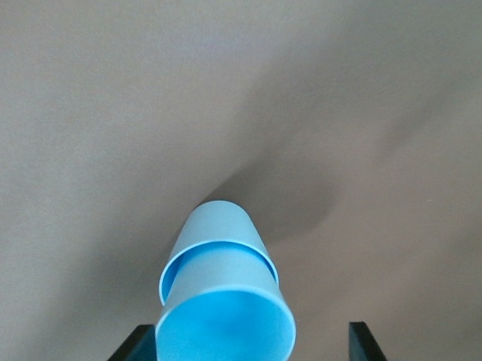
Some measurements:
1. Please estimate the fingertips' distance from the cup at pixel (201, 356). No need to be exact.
35 millimetres
